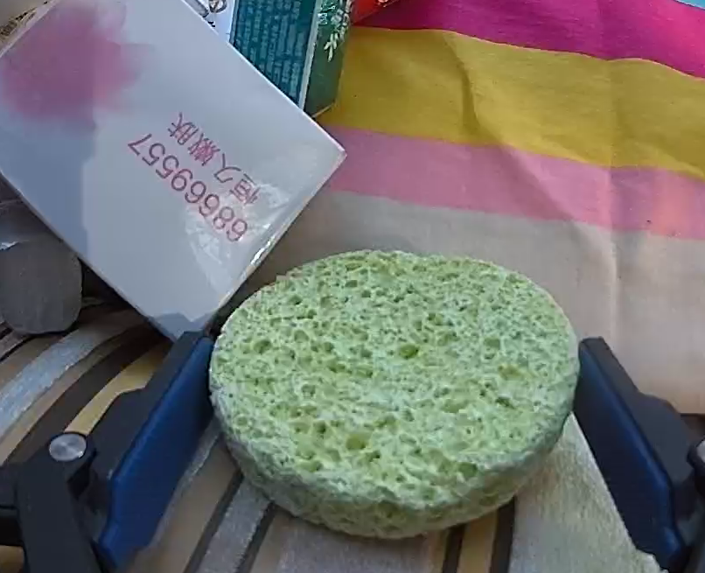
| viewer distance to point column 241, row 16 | 141 millimeters. |
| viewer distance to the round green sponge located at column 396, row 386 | 101 millimeters. |
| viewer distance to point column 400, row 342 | 110 millimeters. |
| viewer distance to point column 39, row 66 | 108 millimeters. |
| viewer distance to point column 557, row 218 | 152 millimeters. |
